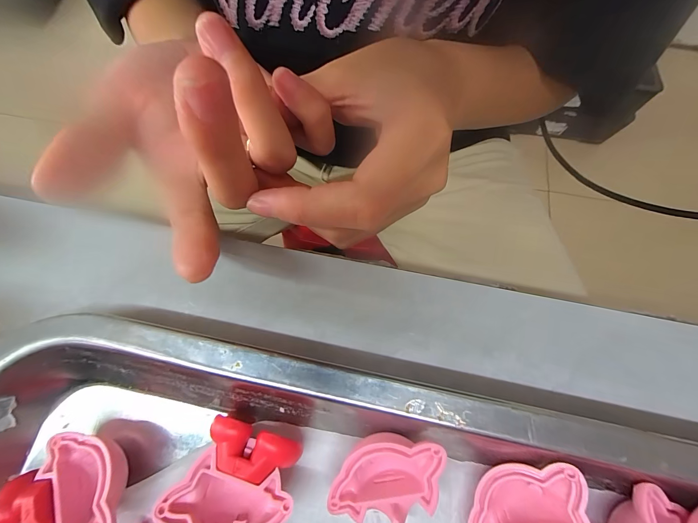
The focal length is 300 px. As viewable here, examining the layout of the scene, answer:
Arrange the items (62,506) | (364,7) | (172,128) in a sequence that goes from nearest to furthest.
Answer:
(62,506), (172,128), (364,7)

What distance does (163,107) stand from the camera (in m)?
0.13

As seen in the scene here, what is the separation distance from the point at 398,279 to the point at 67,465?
0.432 ft

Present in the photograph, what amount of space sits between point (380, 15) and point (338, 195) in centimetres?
15.9

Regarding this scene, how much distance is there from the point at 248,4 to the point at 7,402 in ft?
0.80

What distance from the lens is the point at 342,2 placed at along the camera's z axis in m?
0.18

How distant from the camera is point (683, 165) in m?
1.37

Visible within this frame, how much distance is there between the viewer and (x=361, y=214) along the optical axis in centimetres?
9.5

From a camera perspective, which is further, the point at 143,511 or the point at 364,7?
the point at 364,7

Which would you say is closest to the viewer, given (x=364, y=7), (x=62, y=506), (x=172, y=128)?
(x=62, y=506)

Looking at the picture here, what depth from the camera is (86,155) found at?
106 millimetres

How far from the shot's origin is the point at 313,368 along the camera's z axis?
0.10 m

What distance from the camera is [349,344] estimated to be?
119mm

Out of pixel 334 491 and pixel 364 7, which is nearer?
pixel 334 491

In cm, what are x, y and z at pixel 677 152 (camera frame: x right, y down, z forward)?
(153.7, -50.9, 138.5)

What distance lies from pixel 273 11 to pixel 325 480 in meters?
0.27

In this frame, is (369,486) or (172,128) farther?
(172,128)

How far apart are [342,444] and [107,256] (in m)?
0.13

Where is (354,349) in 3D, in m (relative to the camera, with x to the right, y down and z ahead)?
(0.002, 0.035, 0.118)

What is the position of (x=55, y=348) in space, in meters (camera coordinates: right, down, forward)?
(-0.102, 0.030, 0.103)

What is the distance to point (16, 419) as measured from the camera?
0.10 m

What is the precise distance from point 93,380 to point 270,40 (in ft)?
0.77

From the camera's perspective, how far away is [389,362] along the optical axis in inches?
4.62
